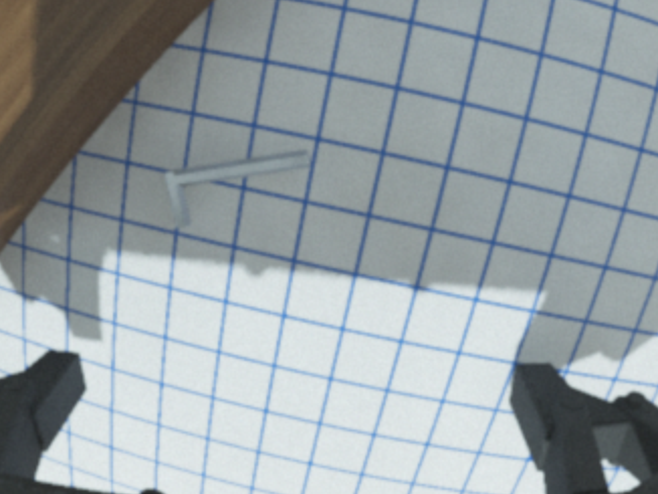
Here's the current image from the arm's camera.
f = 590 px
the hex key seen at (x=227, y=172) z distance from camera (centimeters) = 12.4
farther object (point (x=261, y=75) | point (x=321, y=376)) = point (x=321, y=376)
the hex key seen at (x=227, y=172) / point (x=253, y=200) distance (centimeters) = 0.9
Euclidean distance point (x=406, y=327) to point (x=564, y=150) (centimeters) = 5.3
